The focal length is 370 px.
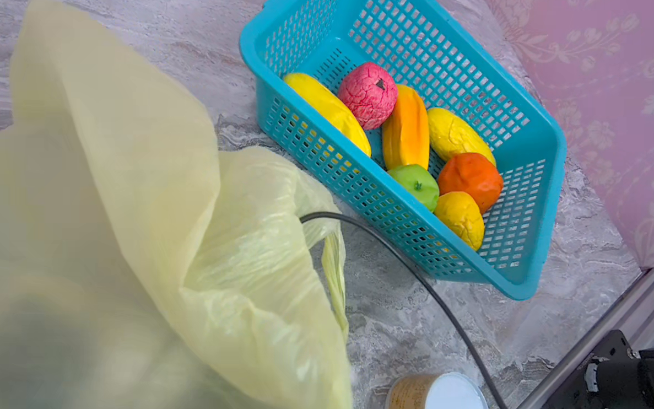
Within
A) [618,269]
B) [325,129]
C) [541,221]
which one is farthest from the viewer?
[618,269]

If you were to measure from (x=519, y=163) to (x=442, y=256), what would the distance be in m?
0.208

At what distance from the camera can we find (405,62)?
0.511 metres

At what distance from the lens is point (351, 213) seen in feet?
1.410

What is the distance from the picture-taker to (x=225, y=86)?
42.1 cm

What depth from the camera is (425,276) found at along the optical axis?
43.7 cm

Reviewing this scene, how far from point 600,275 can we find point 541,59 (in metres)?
0.404

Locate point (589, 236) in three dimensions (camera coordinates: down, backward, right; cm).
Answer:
(5.1, -61.6, 43.3)

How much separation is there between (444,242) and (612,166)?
1.795 ft

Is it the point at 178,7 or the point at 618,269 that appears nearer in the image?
the point at 178,7

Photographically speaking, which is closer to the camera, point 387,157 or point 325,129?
point 325,129

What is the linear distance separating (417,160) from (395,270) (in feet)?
0.402

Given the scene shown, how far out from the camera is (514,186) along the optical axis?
18.72 inches

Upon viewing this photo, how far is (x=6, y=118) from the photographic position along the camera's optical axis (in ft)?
1.031

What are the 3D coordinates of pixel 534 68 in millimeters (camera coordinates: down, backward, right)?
(-251, -765, 415)

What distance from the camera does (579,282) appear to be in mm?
563

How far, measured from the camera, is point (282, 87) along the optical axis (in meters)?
0.320

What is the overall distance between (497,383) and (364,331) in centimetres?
18.6

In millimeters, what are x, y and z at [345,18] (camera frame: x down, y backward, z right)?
(-228, -509, 24)

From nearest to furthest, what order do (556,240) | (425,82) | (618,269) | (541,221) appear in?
(541,221) → (425,82) → (556,240) → (618,269)

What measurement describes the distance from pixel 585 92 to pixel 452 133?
1.309 ft

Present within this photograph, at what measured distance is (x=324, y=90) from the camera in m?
0.407

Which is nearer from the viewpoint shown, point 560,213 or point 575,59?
point 560,213
